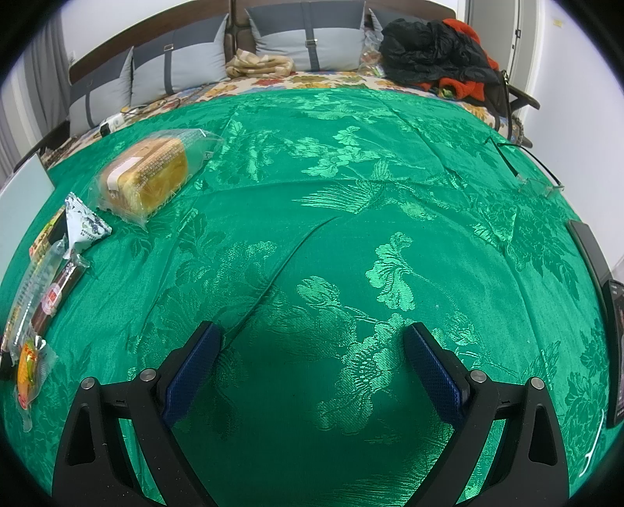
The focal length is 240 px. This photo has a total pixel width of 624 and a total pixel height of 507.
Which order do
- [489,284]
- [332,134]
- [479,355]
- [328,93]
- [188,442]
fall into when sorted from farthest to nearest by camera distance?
1. [328,93]
2. [332,134]
3. [489,284]
4. [479,355]
5. [188,442]

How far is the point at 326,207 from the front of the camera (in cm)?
17.2

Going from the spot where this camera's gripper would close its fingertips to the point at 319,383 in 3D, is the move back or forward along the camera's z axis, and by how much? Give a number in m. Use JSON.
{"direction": "back", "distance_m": 0.027}

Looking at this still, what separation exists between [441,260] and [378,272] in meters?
0.046

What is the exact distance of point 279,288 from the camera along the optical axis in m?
0.133

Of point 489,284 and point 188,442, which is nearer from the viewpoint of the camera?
point 188,442

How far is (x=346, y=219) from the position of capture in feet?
0.538

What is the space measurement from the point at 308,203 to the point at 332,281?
0.068m

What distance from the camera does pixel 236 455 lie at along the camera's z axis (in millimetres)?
79

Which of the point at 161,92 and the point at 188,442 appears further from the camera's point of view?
the point at 161,92

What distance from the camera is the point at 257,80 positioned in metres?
0.799

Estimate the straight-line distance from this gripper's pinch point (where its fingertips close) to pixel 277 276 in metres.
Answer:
0.034

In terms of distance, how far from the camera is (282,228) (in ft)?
0.524

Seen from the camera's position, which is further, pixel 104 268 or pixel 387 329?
pixel 104 268

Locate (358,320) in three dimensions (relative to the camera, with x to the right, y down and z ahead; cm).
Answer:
(2.6, 3.2, 12.1)

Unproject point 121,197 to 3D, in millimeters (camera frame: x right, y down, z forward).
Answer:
(-154, -50, 148)

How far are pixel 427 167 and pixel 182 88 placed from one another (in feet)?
3.995

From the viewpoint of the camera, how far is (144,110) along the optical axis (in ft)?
2.411

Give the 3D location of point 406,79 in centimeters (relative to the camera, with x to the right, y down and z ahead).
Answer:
(40.8, -75.1, 74.2)

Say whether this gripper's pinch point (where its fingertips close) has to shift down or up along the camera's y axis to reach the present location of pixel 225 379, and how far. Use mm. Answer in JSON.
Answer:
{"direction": "down", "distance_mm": 23}

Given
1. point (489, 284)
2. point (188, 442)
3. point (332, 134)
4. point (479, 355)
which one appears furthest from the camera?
point (332, 134)

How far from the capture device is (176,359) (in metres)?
0.075

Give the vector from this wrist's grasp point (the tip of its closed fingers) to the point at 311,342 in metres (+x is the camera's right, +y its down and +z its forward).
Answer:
(0.000, 0.005, -0.015)

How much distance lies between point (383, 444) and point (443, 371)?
4.8cm

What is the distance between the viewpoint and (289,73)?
82.2 cm

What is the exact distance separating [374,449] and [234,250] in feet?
0.452
